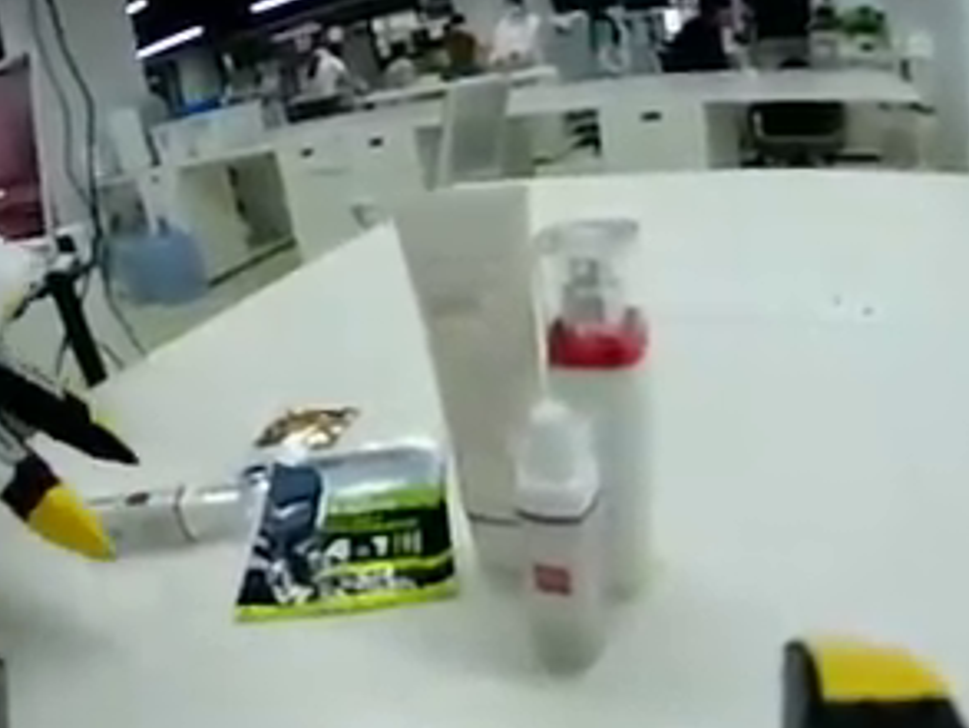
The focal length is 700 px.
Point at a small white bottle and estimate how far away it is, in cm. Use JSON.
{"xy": [557, 464], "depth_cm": 23.0}
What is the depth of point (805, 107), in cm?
267.2
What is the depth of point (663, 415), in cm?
42.1
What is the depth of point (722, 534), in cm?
30.9
